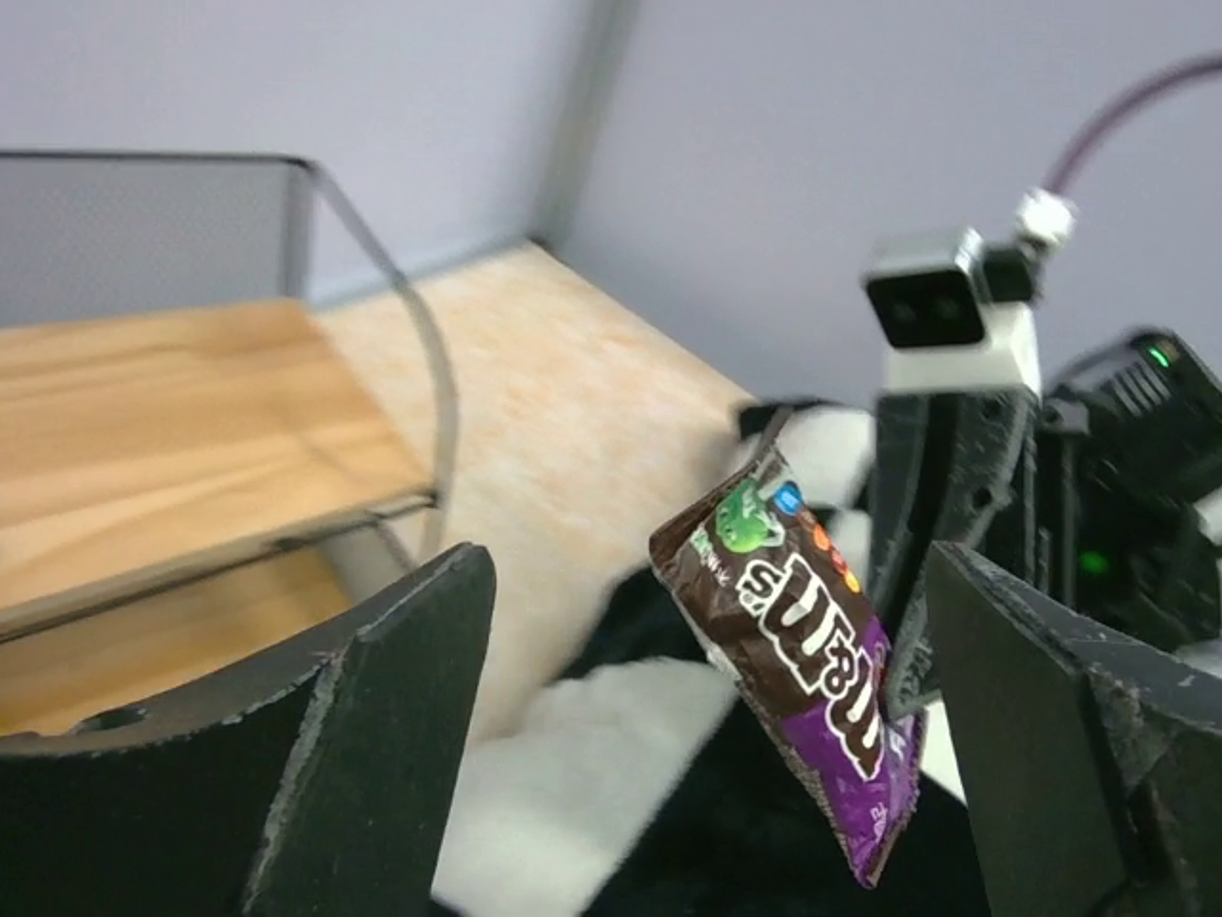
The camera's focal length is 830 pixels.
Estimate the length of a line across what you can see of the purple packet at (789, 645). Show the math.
True size ≈ 11.6 cm
Edge pixels: (716, 487), (887, 857)
Apparent size = √((887 - 716)² + (857 - 487)²) = 408 px
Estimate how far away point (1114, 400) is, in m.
0.340
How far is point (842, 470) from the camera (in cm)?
52.9
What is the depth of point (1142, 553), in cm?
36.6
